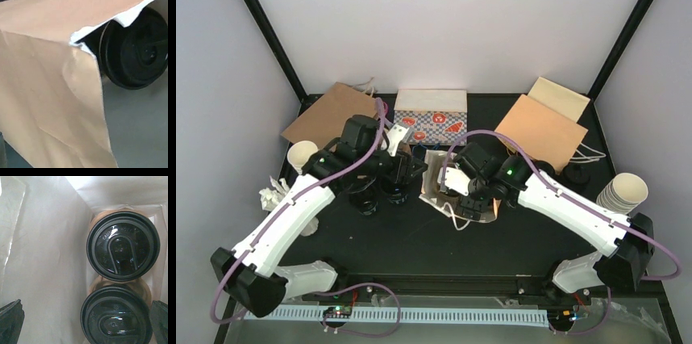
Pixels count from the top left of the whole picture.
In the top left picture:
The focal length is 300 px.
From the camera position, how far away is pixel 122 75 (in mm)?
302

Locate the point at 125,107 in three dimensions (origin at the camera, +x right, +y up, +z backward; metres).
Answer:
(0.047, -0.026, -0.343)

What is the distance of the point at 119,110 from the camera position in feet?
1.131

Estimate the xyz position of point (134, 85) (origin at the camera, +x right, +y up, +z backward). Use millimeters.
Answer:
(52, -1, -312)

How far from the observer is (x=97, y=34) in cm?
30.3

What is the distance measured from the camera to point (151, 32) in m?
0.294

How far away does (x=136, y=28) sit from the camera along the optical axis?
0.288 meters

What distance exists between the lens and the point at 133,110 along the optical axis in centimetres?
33.9

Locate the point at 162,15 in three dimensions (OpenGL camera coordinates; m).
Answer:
(0.078, 0.068, -0.289)

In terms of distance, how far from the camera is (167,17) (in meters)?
0.288

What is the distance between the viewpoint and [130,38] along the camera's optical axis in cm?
28.7

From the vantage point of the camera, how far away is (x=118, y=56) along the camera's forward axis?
292mm
